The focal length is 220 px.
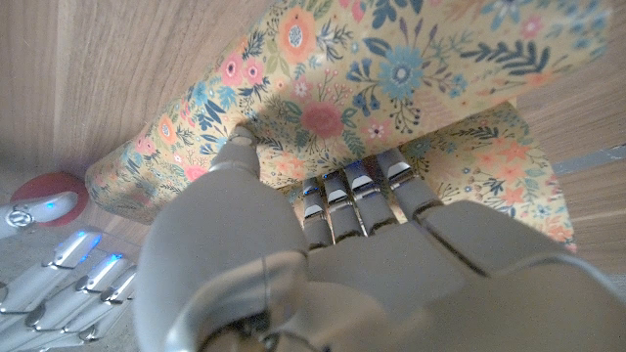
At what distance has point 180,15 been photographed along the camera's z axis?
159mm

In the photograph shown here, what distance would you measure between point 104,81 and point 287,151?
22.4cm

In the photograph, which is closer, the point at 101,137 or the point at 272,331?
the point at 272,331

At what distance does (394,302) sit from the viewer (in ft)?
0.18

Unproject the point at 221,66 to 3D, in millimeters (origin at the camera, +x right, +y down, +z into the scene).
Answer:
(-46, -56, 115)

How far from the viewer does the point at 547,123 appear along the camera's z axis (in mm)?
174

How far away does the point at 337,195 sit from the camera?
12.0cm

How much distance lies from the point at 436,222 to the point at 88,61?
0.991ft

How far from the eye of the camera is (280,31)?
0.315ft

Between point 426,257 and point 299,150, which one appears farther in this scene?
point 299,150

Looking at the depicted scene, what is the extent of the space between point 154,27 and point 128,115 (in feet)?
0.39

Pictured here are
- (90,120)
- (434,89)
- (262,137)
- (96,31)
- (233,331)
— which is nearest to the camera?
(233,331)

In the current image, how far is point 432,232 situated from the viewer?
2.71 inches

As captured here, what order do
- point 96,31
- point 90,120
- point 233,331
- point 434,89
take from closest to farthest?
point 233,331, point 434,89, point 96,31, point 90,120

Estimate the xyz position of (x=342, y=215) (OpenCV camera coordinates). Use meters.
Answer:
(0.017, 0.016, 0.110)

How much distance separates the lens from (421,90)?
93mm

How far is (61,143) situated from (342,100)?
0.42 m

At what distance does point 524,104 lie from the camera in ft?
0.54

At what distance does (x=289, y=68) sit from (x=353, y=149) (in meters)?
0.05

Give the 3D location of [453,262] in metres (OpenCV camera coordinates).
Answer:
(0.039, 0.020, 0.059)

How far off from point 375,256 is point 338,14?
8.3 cm

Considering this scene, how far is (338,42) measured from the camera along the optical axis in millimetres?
89

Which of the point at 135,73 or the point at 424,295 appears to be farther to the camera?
the point at 135,73
